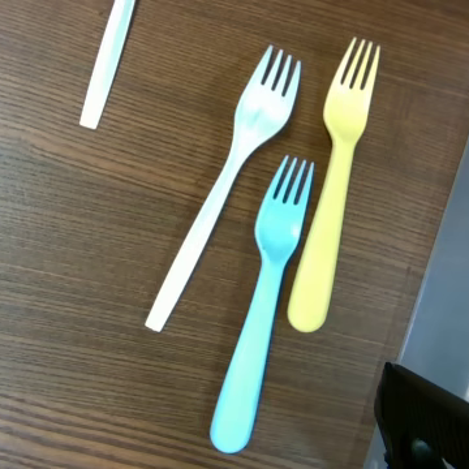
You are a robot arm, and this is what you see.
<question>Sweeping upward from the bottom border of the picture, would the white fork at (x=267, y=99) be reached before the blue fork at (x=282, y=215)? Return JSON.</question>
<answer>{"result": "no"}</answer>
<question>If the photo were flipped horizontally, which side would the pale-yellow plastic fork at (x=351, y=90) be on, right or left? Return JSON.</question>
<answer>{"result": "left"}</answer>
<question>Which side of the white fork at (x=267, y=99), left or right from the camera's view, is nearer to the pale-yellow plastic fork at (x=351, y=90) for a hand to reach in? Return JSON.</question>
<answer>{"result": "right"}</answer>
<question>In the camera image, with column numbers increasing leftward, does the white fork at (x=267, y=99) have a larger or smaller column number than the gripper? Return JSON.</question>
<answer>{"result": "smaller"}</answer>
